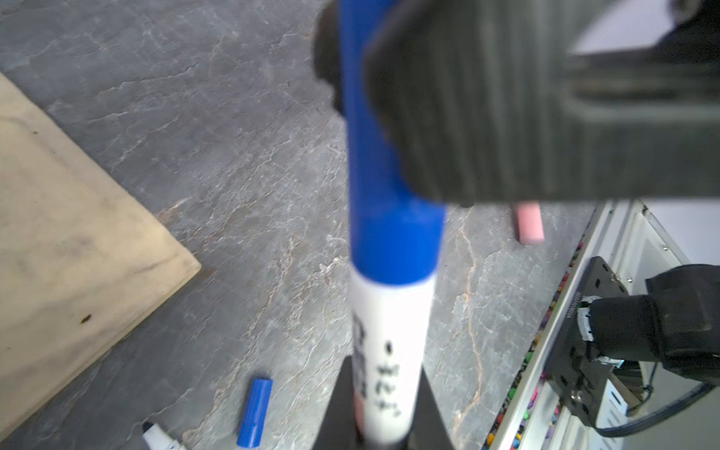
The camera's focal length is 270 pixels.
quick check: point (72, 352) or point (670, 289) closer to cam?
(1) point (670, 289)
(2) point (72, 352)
2
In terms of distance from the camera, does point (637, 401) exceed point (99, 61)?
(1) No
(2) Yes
2
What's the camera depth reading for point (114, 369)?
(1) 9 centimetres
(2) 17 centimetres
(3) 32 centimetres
2
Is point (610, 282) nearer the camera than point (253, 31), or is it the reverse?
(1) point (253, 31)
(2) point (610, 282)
1
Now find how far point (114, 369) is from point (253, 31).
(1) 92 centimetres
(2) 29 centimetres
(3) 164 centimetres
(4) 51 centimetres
2
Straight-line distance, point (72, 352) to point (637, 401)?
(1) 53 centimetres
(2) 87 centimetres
1
